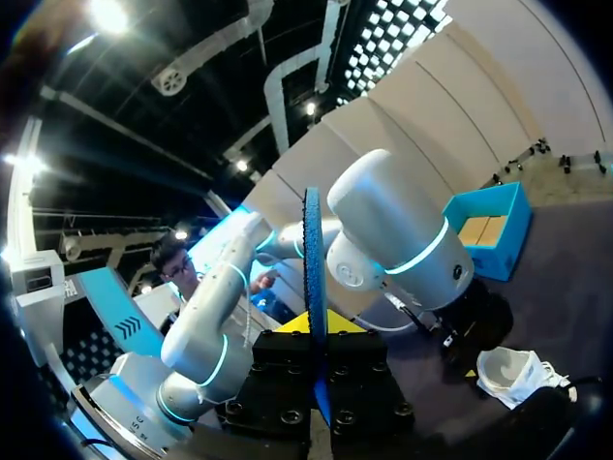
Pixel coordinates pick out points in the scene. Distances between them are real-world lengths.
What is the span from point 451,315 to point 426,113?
2.421 m

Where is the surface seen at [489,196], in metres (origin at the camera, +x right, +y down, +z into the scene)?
(0.682, -0.136, 0.529)

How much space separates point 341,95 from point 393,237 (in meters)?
6.758

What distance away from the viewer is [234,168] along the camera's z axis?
20.198ft

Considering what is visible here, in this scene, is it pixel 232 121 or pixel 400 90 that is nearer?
pixel 400 90

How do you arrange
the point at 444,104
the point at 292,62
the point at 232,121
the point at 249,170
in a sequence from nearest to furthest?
1. the point at 444,104
2. the point at 292,62
3. the point at 232,121
4. the point at 249,170

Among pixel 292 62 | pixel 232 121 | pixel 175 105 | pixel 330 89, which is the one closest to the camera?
pixel 175 105

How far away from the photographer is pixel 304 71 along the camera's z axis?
14.945 feet

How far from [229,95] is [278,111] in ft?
6.041

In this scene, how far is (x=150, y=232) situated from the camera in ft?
18.535

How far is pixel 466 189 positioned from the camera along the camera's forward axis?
1916 mm

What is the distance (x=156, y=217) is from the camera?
5.418 metres

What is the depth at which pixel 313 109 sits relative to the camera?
5832mm

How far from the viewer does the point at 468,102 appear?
1.422m

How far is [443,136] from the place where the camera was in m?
1.778

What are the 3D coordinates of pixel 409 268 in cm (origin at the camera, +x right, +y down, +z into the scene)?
(10.6, 4.0, 18.9)

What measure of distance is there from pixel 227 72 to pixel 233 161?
311.8 centimetres

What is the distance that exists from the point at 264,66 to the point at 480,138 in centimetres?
474.1

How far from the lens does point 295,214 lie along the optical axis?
1.989m

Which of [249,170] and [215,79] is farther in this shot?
[249,170]

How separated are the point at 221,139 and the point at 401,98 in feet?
16.769

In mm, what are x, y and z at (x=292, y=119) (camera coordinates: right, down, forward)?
(-487, -3570, 5921)

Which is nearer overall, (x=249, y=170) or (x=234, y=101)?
(x=234, y=101)
